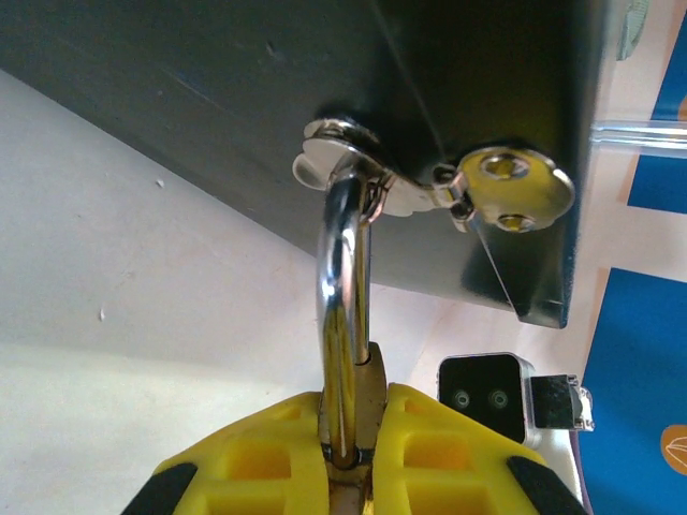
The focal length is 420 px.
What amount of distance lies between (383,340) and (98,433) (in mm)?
175

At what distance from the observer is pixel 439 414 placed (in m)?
0.078

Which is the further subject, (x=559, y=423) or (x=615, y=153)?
(x=615, y=153)

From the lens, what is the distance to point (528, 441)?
0.593 feet

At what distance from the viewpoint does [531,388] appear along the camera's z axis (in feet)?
0.636

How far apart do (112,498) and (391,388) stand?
0.090 metres

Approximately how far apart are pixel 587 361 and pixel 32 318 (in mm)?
703

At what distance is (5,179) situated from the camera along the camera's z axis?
81mm

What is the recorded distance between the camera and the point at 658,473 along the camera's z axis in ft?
1.802

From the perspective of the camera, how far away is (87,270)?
0.099 meters

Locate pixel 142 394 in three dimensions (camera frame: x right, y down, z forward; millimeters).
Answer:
(-57, 39, 119)

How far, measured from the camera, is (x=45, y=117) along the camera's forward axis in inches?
3.33

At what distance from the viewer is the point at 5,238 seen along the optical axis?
8.4 cm

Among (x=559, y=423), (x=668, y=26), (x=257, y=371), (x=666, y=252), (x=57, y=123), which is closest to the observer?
(x=57, y=123)

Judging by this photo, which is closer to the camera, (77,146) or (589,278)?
(77,146)

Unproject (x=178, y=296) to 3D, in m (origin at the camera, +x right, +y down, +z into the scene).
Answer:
(-0.048, 0.012, 0.123)

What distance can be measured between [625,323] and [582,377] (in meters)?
0.104
